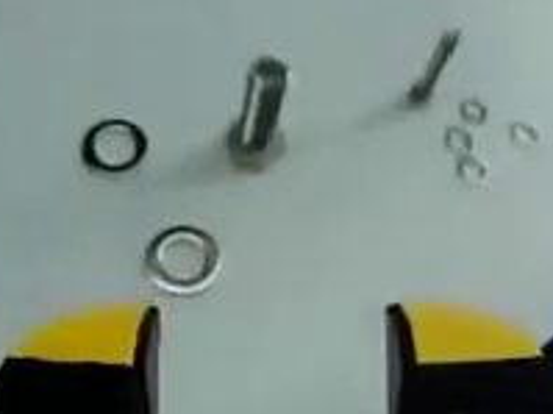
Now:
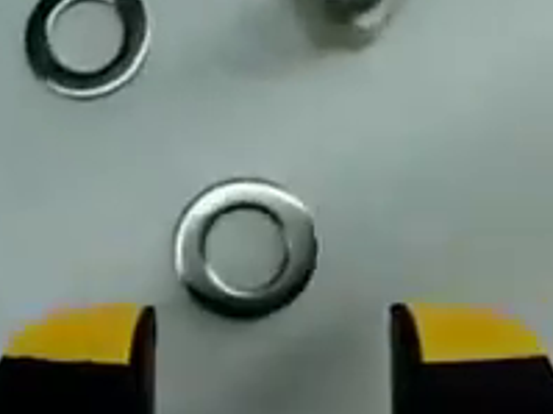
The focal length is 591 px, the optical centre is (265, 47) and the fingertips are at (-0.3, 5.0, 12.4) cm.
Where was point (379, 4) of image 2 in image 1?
[265, 148]
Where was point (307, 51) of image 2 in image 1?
[229, 170]
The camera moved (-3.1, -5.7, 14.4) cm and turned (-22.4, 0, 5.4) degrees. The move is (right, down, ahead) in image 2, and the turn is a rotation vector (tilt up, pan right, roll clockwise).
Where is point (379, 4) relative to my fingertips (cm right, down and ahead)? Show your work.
In image 1: (265, 148)
Lens distortion: small
Without the rotation = (265, 148) rotated by (22.4, 0, -5.4) degrees = (264, -86)
Parallax in x = 264 − 379 = -115 px
Pixels from centre = 264 − 265 = -1 px
Depth = (focal length × move right − pixels from centre × move ahead) / parallax = (591 × (-3.1) − (-1) × 14.4) / (-115) = (-1832.1 − (-14.4)) / (-115) = -1817.7 / (-115) = 15.8 cm
Right of the camera = (x − centre x) × depth / focal length = (379 − 265) × 15.8 / 591 = 3.0 cm
Down from the camera = (y − centre y) × depth / focal length = (4 − 47) × 15.8 / 591 = -1.1 cm
Offset = (right, down, depth) − fingertips = (3.0, -1.1, 15.8) − (-0.3, 5.0, 12.4) = (3.3, -6.1, 3.4) cm
Between the fingers? no
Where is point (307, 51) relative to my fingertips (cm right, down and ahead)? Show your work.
In image 1: (229, 170)
Lens distortion: small
Without the rotation = (229, 170) rotated by (22.4, 0, -5.4) degrees = (230, -61)
Parallax in y = -61 − 51 = -112 px
Pixels from centre = -61 − 47 = -108 px
Depth = (focal length × move down − pixels from centre × move ahead) / parallax = (591 × (-5.7) − (-108) × 14.4) / (-112) = (-3368.7 − (-1555.2)) / (-112) = -1813.5 / (-112) = 16.2 cm
Right of the camera = (x − centre x) × depth / focal length = (307 − 265) × 16.2 / 591 = 1.2 cm
Down from the camera = (y − centre y) × depth / focal length = (51 − 47) × 16.2 / 591 = 0.1 cm
Offset = (right, down, depth) − fingertips = (1.2, 0.1, 16.2) − (-0.3, 5.0, 12.4) = (1.5, -4.9, 3.8) cm
Between the fingers? no
